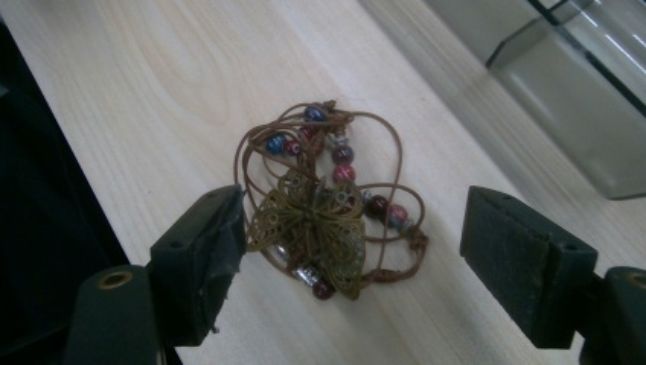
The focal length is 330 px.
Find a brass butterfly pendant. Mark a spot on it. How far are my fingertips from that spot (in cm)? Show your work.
Where the fingertips would meet: at (348, 201), depth: about 11.2 cm
Brass butterfly pendant: at (305, 221), depth: about 11.3 cm
Forward = object depth - fingertip depth = 11.3 - 11.2 = 0.1 cm
Right of the fingertips: about -1.5 cm
Down from the fingertips: about 0.7 cm
Total distance = sqrt(forward^2 + right^2 + down^2) = sqrt(0.1^2 + (-1.5)^2 + 0.7^2) = 1.7 cm
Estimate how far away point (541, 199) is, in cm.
12.0
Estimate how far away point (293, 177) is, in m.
0.118
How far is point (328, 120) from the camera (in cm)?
12.8
